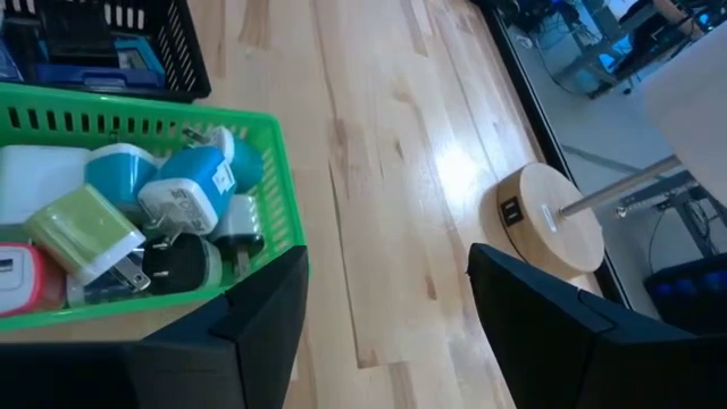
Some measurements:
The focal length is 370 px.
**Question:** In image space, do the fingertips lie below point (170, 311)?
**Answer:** no

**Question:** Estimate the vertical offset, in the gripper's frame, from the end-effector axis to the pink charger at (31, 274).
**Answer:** down 2.2 cm

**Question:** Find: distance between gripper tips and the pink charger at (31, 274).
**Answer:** 14.6 cm

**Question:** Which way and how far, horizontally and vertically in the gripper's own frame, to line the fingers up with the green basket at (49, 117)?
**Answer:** left 17.1 cm, up 3.0 cm

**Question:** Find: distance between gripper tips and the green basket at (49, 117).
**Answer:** 19.7 cm

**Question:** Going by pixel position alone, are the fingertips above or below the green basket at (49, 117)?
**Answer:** below

